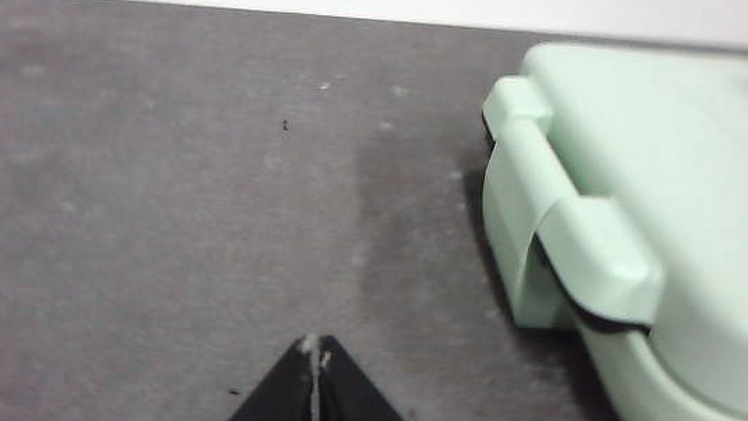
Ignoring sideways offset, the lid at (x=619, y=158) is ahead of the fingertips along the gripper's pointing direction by 148 mm.
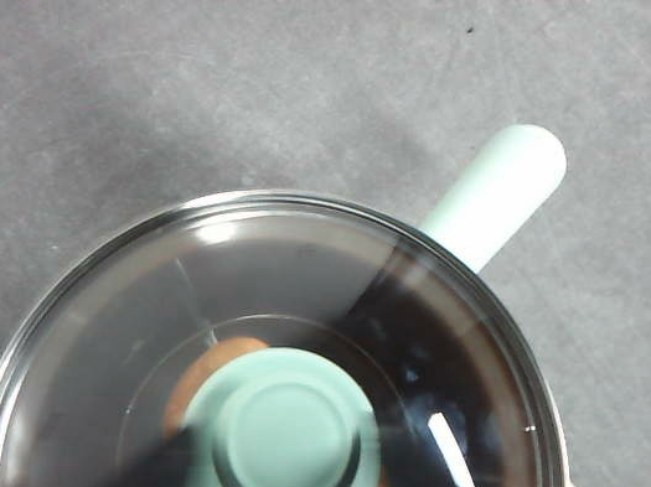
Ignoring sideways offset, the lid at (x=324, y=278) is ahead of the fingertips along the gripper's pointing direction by 63 mm.
